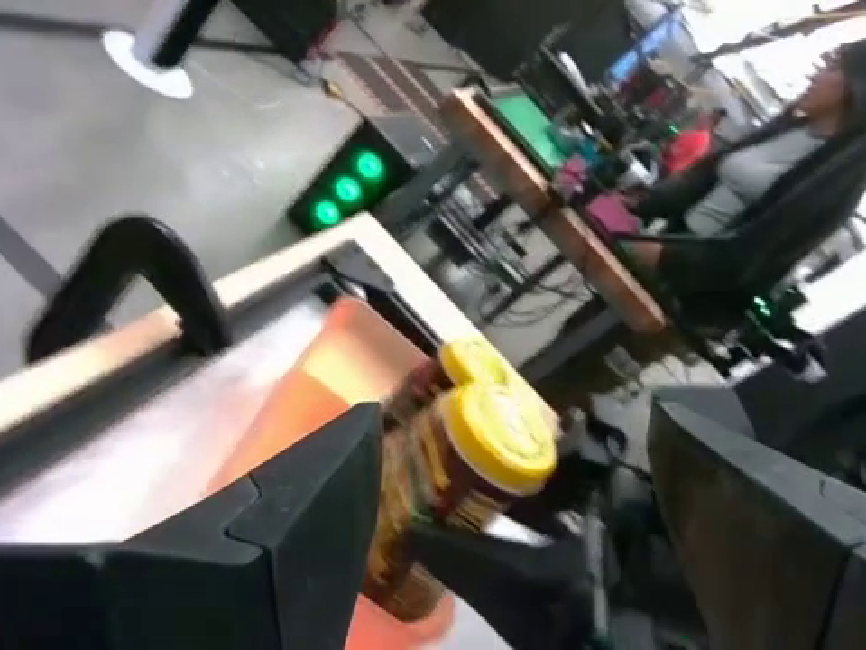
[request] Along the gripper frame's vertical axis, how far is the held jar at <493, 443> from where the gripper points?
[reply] Target offset 6.7 cm down.
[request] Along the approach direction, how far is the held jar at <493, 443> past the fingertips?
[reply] The held jar at <493, 443>: 10.8 cm.
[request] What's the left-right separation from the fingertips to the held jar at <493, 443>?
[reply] Best guess: 0.1 cm to the left.
